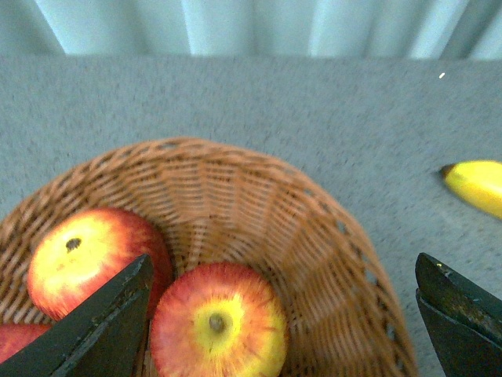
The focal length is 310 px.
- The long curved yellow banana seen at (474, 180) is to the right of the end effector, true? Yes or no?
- yes
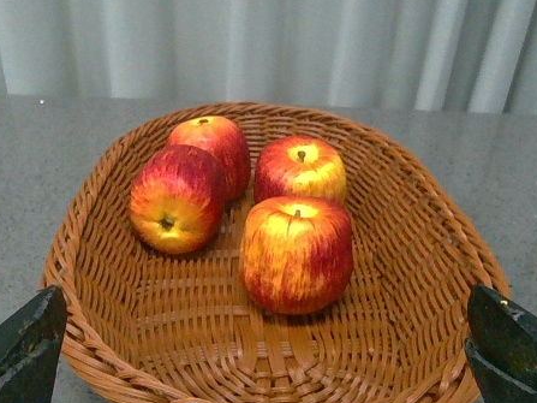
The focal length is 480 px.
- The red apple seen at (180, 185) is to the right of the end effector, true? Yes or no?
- no
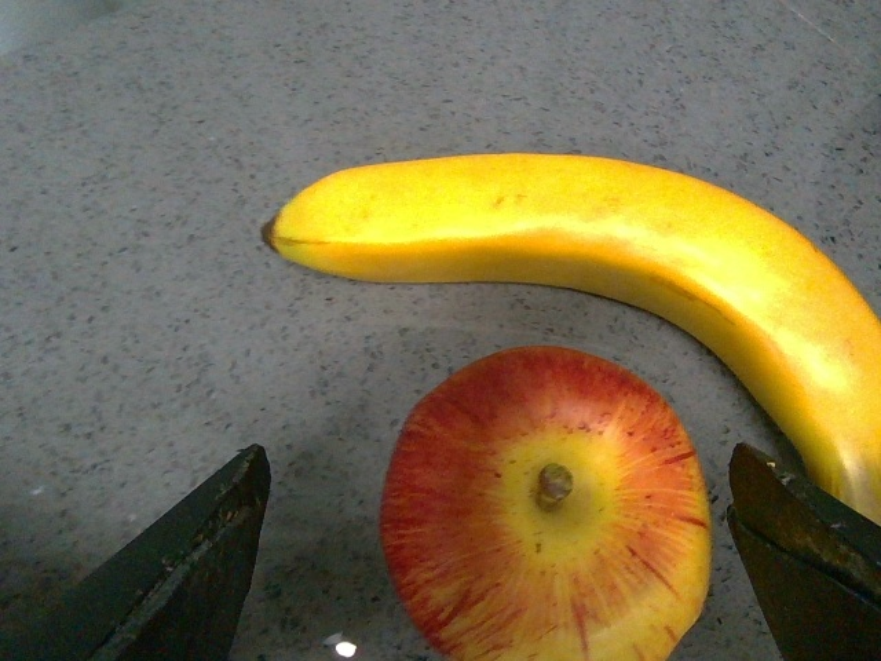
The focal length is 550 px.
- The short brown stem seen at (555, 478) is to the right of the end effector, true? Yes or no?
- yes
